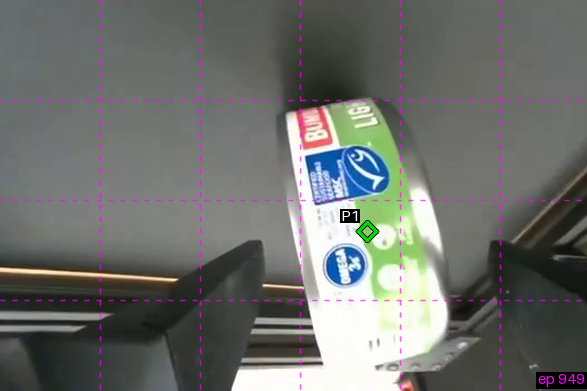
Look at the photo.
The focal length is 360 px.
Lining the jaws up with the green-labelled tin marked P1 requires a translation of 0.3 centimetres to the left and 1.0 centimetres up.
